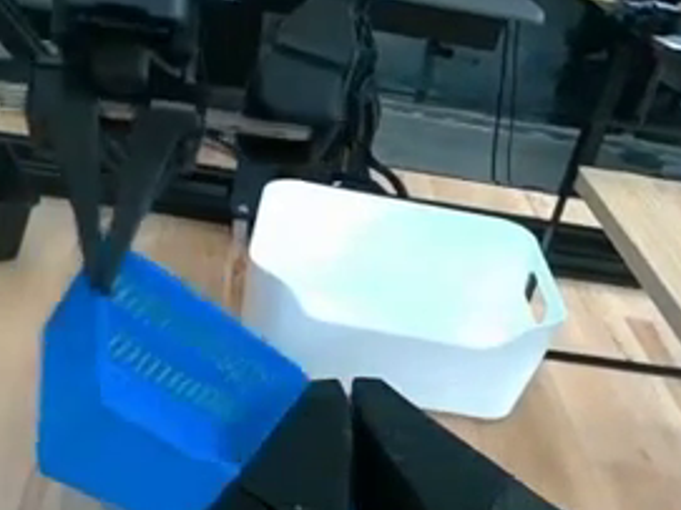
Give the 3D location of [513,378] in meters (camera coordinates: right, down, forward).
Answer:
(0.103, 0.074, 0.497)

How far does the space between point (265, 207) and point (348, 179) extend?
152 millimetres

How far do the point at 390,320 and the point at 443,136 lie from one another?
2.917m

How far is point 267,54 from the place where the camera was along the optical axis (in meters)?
0.616

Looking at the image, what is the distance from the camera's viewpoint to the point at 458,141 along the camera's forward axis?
341.4 centimetres

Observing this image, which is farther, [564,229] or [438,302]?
[564,229]

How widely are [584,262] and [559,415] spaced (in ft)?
0.759

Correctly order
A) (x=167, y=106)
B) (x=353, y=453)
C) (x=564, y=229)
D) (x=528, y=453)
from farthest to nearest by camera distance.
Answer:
(x=564, y=229)
(x=528, y=453)
(x=167, y=106)
(x=353, y=453)

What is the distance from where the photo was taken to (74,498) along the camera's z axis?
0.397 metres

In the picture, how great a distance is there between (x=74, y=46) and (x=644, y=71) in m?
2.789

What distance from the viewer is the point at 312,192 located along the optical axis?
578 millimetres

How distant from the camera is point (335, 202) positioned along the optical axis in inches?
22.99

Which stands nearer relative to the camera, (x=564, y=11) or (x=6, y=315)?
(x=6, y=315)

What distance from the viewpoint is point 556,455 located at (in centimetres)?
51.1

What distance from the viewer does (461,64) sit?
11.858 ft

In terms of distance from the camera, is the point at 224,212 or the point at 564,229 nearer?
the point at 224,212

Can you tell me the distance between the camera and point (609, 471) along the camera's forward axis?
509mm

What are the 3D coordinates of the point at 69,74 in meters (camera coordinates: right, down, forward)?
(-0.106, -0.070, 0.311)

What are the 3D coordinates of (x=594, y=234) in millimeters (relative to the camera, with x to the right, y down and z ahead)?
(234, -18, 777)

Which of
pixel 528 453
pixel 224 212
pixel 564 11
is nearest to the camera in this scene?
pixel 528 453

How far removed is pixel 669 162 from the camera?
3053mm

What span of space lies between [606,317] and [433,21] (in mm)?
541

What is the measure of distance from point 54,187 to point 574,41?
3.302 meters
